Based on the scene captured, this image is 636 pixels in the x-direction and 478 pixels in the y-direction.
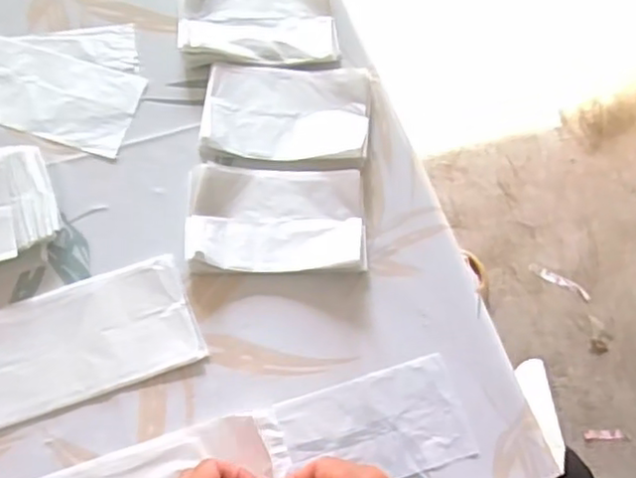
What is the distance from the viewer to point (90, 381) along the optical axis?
0.440m

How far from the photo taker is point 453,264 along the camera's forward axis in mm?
504

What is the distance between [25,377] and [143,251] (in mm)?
120

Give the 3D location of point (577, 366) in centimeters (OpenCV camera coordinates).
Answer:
(35.9, 17.8, 94.7)

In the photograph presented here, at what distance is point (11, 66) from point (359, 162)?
288 millimetres

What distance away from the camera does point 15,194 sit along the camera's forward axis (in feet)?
1.539

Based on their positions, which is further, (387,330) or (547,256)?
(547,256)

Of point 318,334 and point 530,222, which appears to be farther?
point 530,222

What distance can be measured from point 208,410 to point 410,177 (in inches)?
9.16

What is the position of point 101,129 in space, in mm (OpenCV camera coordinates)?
(-169, -85, 513)

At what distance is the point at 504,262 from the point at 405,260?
52.1 cm

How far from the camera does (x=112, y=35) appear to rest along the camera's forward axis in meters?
0.544

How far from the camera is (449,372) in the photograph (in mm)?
479

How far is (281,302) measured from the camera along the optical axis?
1.586 ft

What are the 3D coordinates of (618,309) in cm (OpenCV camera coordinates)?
(42.3, 10.1, 97.4)

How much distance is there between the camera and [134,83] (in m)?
0.533

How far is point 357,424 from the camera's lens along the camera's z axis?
1.497ft

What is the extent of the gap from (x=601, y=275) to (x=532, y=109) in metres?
0.291

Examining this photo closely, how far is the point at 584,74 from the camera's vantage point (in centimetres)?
111.4

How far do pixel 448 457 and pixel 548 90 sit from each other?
31.97 inches
